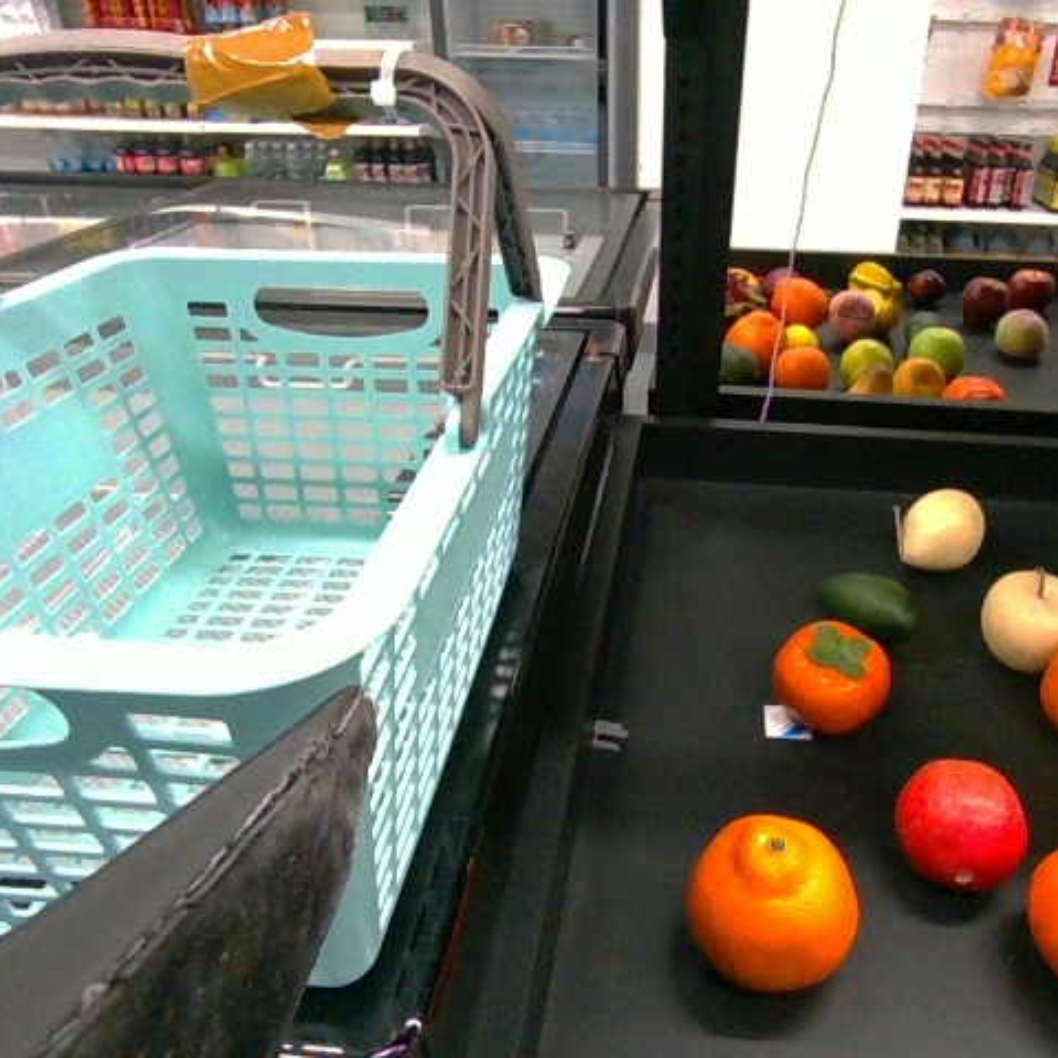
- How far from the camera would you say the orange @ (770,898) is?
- approximately 45.8 centimeters
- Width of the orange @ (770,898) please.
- approximately 9.3 centimeters
